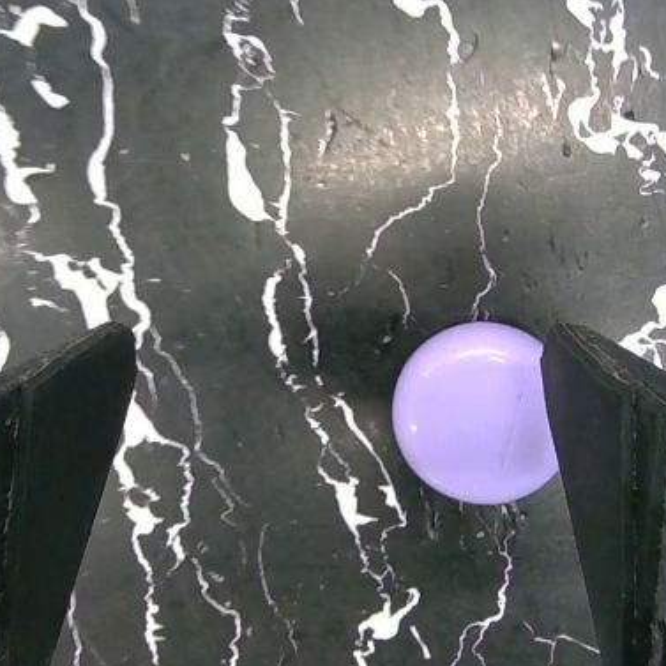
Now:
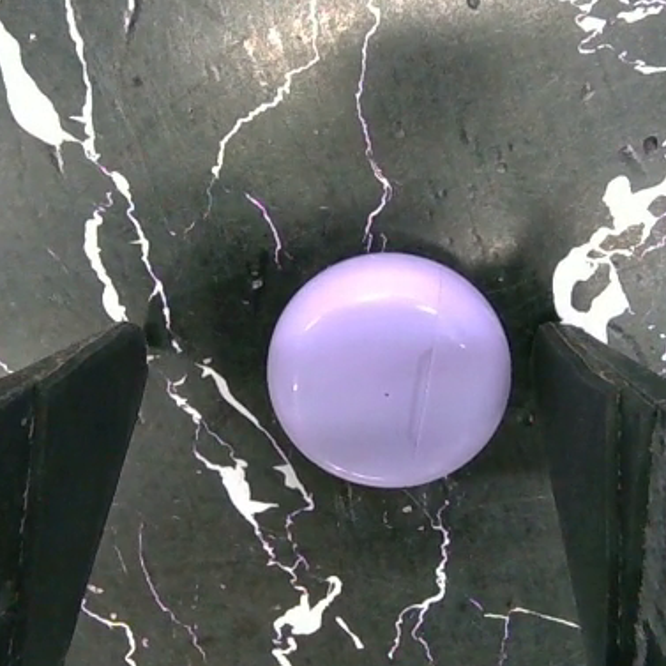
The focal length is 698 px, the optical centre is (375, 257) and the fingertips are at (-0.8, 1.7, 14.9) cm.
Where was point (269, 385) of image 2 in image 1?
[393, 413]
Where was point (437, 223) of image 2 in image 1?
[527, 305]
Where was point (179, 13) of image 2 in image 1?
[361, 140]
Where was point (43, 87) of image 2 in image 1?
[256, 180]
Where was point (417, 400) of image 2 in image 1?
[509, 430]
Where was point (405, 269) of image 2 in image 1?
[503, 334]
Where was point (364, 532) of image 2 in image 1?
[444, 552]
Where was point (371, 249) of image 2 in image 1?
[477, 320]
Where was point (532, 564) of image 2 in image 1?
[578, 595]
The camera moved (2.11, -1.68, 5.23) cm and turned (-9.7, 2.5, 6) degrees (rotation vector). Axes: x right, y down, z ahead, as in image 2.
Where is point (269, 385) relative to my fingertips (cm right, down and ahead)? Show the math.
In image 1: (393, 413)
Lens distortion: small
With the camera's turn undone = (393, 413) rotated by (9.7, -2.5, -6) degrees = (372, 291)
Shift in x = 372 - 269 = 103 px
Pixels from centre = 372 - 375 = -3 px
Depth = (focal length * move right - pixels from centre * move ahead) / shift = (698 * 2.11 - (-3) * 5.23) / 103 = (1472.78 - (-15.69)) / 103 = 1488.47 / 103 = 14.5 cm
Right of the camera = (x - centre x) * depth / focal length = (269 - 375) * 14.5 / 698 = -2.2 cm
Down from the camera = (y - centre y) * depth / focal length = (385 - 257) * 14.5 / 698 = 2.7 cm
Offset = (right, down, depth) - fingertips = (-2.2, 2.7, 14.5) - (-0.8, 1.7, 14.9) = (-1.4, 1.0, -0.4) cm
Between the fingers? yes
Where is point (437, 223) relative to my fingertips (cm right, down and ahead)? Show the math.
In image 1: (527, 305)
Lens distortion: small
With the camera's turn undone = (527, 305) rotated by (9.7, -2.5, -6) degrees = (494, 172)
Shift in x = 494 - 437 = 57 px
Pixels from centre = 494 - 375 = 119 px
Depth = (focal length * move right - pixels from centre * move ahead) / shift = (698 * 2.11 - 119 * 5.23) / 57 = (1472.78 - 622.37) / 57 = 850.41 / 57 = 14.9 cm
Right of the camera = (x - centre x) * depth / focal length = (437 - 375) * 14.9 / 698 = 1.3 cm
Down from the camera = (y - centre y) * depth / focal length = (223 - 257) * 14.9 / 698 = -0.7 cm
Offset = (right, down, depth) - fingertips = (1.3, -0.7, 14.9) - (-0.8, 1.7, 14.9) = (2.1, -2.4, 0.0) cm
Between the fingers? no
